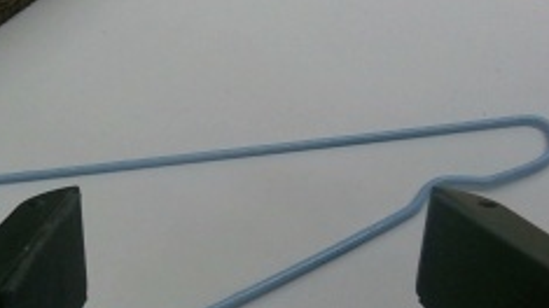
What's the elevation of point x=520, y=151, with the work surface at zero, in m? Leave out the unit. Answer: 0.000
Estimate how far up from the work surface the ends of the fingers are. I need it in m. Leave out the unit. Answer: 0.099
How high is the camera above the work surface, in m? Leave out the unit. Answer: 0.189
